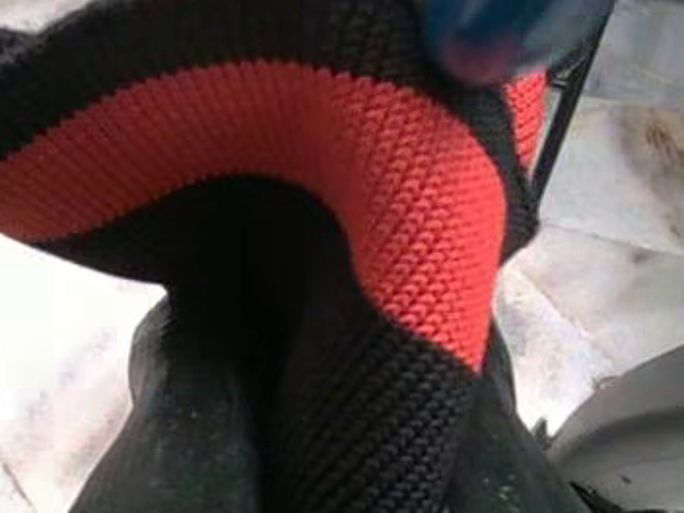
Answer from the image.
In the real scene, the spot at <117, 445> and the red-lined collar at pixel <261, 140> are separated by 1.2 in, point to point.
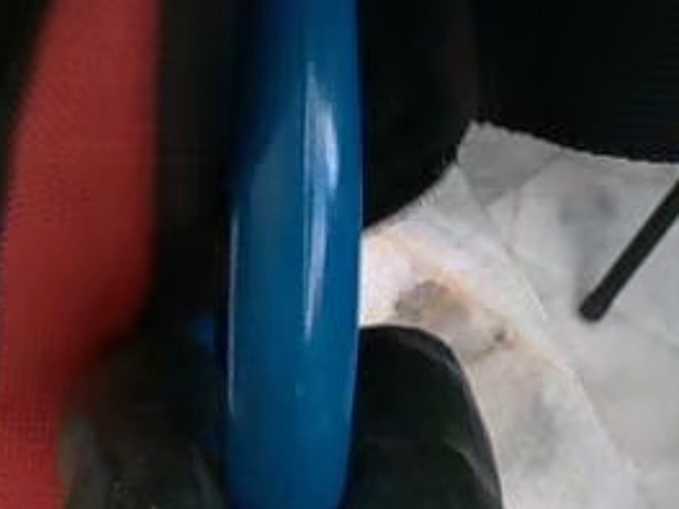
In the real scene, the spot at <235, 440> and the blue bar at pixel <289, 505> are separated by 0.2 in, point to point.
